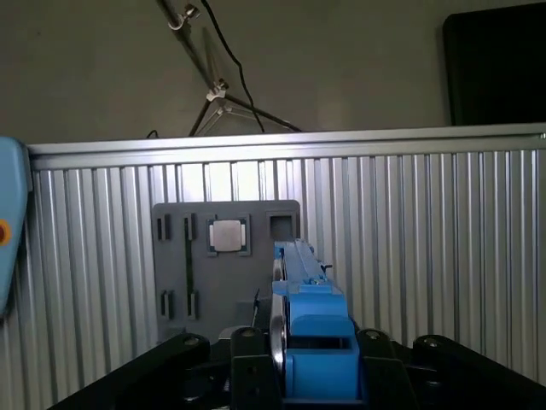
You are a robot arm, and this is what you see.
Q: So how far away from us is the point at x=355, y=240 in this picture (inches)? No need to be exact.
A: Roughly 20 inches
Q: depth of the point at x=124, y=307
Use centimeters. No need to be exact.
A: Roughly 48 centimeters
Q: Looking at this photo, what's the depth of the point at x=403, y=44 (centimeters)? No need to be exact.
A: Roughly 129 centimeters
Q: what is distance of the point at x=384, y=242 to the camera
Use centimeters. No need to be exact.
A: Roughly 50 centimeters
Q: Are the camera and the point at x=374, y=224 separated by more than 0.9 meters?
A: No
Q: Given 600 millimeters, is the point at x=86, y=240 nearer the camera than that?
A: Yes
